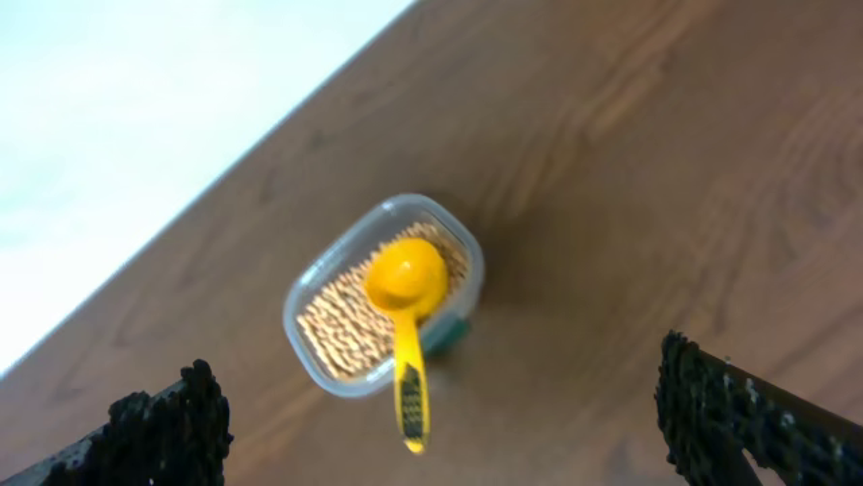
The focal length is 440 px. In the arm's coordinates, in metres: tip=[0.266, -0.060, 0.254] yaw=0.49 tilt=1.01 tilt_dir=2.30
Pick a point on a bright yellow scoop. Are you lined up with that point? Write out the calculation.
Bright yellow scoop: at (406, 281)
Going straight down, the gripper lands at: (556, 472)
Gap right in the image ≈ -0.090 m
Gap up in the image ≈ 0.132 m
Image right, in the arm's axes = (cos(yaw), sin(yaw)) = (cos(0.49), sin(0.49)) = (0.882, 0.471)
Image up, in the arm's axes = (-sin(yaw), cos(yaw)) = (-0.471, 0.882)
Move = gap right × image right + gap up × image up = -0.090 × (0.882, 0.471) + 0.132 × (-0.471, 0.882) = (-0.142, 0.074) m
Goal = tip + move = (0.266, -0.060) + (-0.142, 0.074) = (0.124, 0.014) m
Length of the move = √((-0.142)² + 0.074²) = 0.160 m
Lined up (within 0.02 m)? 0.160 ≥ 0.02, so no
